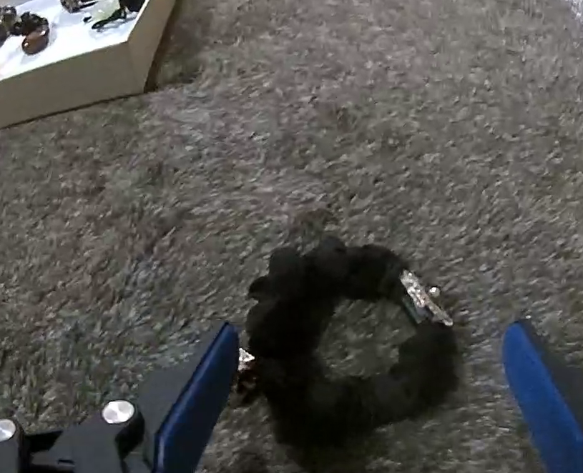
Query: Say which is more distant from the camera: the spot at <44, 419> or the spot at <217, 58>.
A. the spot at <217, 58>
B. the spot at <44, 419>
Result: A.
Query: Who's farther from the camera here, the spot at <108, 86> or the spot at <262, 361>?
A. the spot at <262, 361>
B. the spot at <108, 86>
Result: B.
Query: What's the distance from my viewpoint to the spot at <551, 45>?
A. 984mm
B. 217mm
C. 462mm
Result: B.
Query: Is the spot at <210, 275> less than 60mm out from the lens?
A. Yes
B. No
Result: B.
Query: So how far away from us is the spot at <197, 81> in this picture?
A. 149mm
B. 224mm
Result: B.
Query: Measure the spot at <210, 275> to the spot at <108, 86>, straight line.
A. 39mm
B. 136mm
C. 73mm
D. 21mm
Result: B.
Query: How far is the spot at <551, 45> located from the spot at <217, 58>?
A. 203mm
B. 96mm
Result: A.
